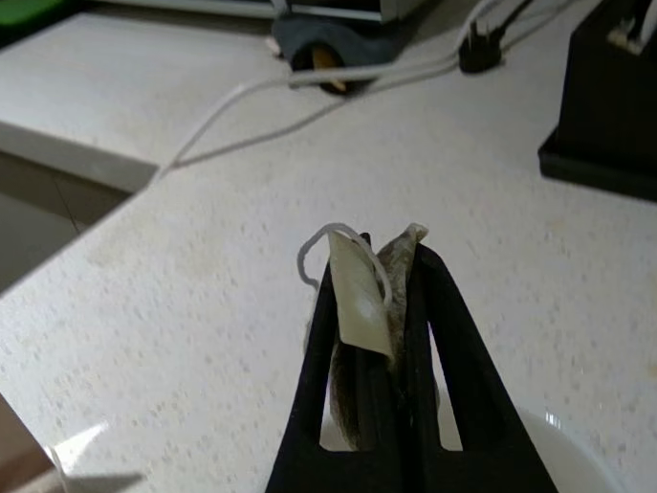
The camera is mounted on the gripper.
The surface at (153, 101) has a depth from the camera of 545 mm.
With the surface at (561, 401) set to zero depth, the surface at (238, 297) sits at 71 mm.
The distance separating the surface at (153, 101) and the surface at (172, 282) is roughly 250 mm.
Depth-wise, of the surface at (535, 347) and the surface at (58, 48), the nearer is the surface at (535, 347).
The surface at (286, 309) is at a depth of 324 mm.
The z-distance from the camera to the surface at (172, 282) is 350 mm.
distance from the surface at (535, 347) to the surface at (286, 309) is roughly 124 mm
